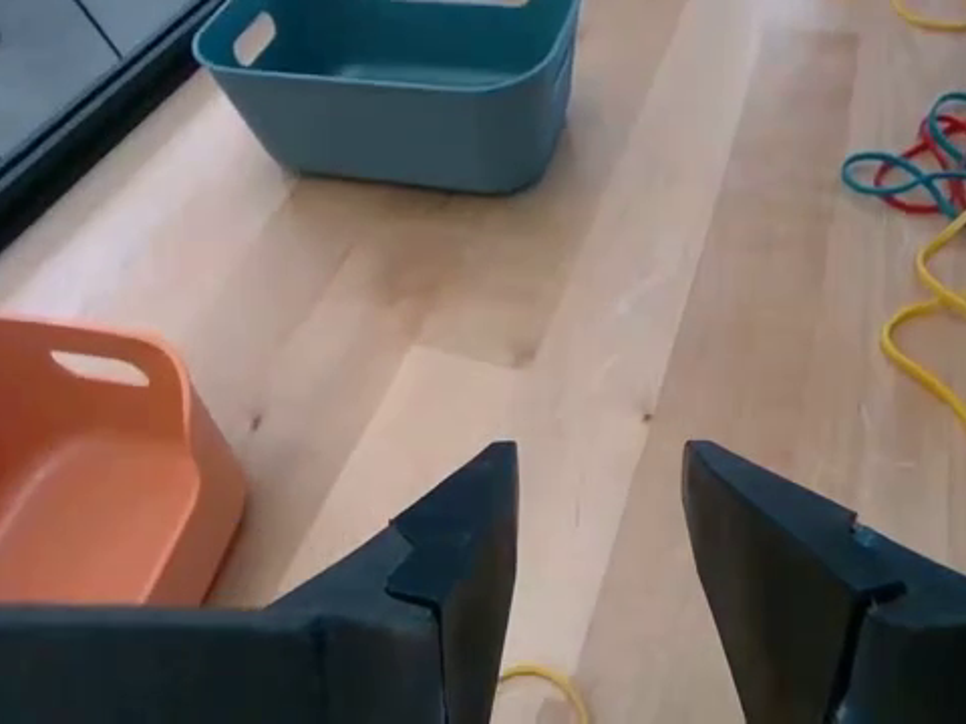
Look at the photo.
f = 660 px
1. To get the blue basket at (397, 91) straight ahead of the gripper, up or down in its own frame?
up
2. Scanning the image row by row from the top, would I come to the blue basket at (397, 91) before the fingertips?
yes
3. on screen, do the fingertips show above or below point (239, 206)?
below
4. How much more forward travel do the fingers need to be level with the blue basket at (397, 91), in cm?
16.5
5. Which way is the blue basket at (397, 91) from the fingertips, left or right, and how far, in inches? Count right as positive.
-2.5
